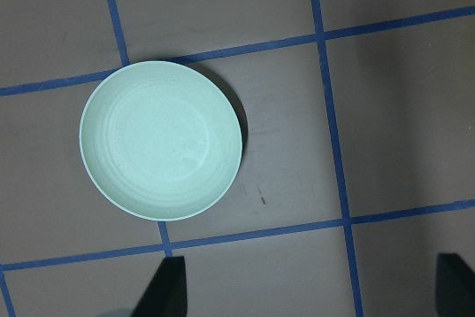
Any idea how wide the pale green round plate at (160, 138) is?
(a) 0.201 m
(b) 0.405 m
(a) 0.201 m
How far does the pale green round plate at (160, 138) lie from the point of view of this shot?
(a) 0.248 m
(b) 0.525 m
(b) 0.525 m
